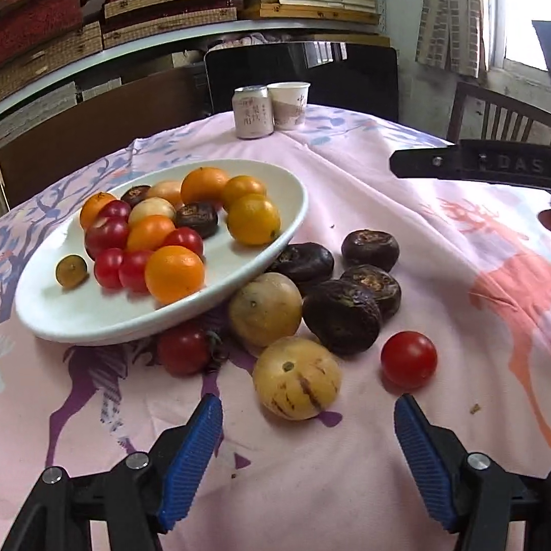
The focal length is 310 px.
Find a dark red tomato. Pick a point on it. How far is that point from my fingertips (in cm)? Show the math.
Where the fingertips would meet: pixel (307, 402), depth ~ 13.1 cm
Dark red tomato: pixel (409, 358), depth ~ 14.5 cm
Ahead = object depth - fingertip depth = 14.5 - 13.1 = 1.4 cm
Right of the fingertips ~ 4.9 cm
Down from the fingertips ~ -1.6 cm
Total distance = sqrt(ahead**2 + right**2 + down**2) = sqrt(1.4**2 + 4.9**2 + (-1.6)**2) = 5.3 cm
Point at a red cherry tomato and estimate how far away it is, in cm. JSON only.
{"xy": [132, 271], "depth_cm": 17.5}
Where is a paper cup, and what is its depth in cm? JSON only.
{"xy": [287, 96], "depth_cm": 41.8}
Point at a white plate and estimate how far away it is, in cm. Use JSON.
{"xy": [89, 315], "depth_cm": 18.1}
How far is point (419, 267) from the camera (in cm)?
21.7
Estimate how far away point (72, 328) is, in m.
0.166
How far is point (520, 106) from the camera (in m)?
0.561
